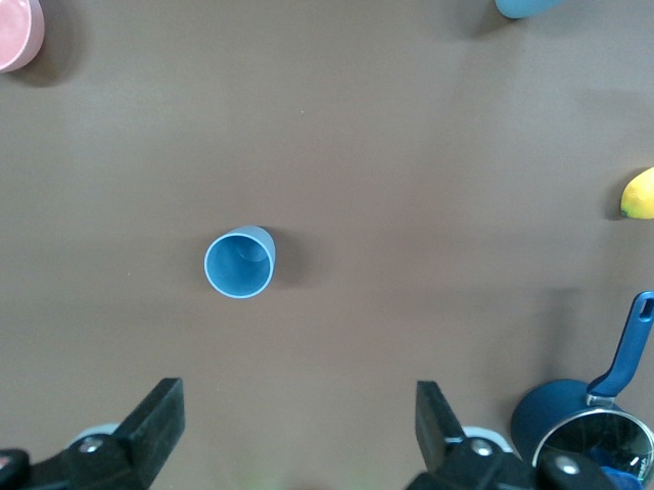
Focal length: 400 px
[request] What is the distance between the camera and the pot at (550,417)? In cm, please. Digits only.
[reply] 54.9
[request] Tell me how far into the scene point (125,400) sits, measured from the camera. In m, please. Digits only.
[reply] 0.620
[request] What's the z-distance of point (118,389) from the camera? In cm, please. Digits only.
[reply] 61.5
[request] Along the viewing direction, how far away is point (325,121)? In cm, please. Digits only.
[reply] 51.6
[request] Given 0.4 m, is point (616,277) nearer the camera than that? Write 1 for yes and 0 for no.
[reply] 0
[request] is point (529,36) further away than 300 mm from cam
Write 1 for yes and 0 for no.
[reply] 1
